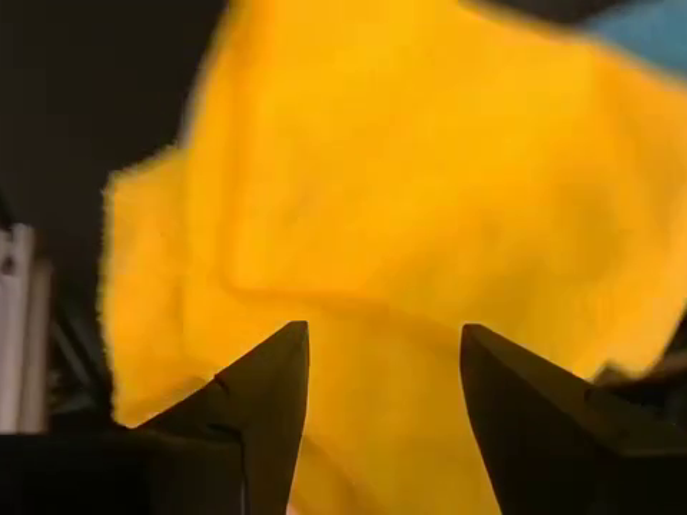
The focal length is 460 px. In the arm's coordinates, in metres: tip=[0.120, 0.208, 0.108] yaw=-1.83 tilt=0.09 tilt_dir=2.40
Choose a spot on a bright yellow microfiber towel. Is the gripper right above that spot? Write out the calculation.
Bright yellow microfiber towel: at (440, 172)
Going straight down, the gripper lands at: (384, 241)
Gap right in the image ≈ 0.018 m
Gap up in the image ≈ 0.025 m
Image right, in the arm's axes = (cos(yaw), sin(yaw)) = (cos(-1.83), sin(-1.83)) = (-0.256, -0.967)
Image up, in the arm's axes = (-sin(yaw), cos(yaw)) = (0.967, -0.256)
Move = gap right * image right + gap up * image up = 0.018 * (-0.256, -0.967) + 0.025 * (0.967, -0.256) = (0.020, -0.024) m
Target = tip + move = (0.120, 0.208) + (0.020, -0.024) = (0.140, 0.184) m
Length of the move = sqrt(0.020^2 + (-0.024)^2) = 0.031 m
Lined up (within 0.02 m)? 0.031 >= 0.02, so no
